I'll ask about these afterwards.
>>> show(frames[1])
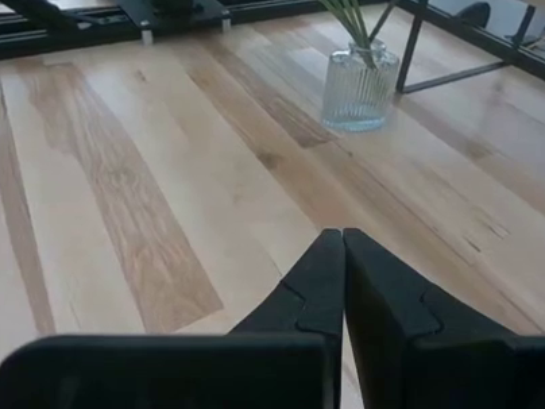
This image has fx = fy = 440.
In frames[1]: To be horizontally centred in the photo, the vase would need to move left.
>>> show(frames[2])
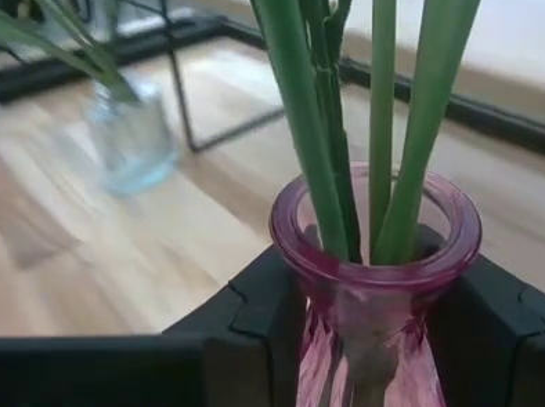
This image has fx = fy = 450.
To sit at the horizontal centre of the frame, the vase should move right.
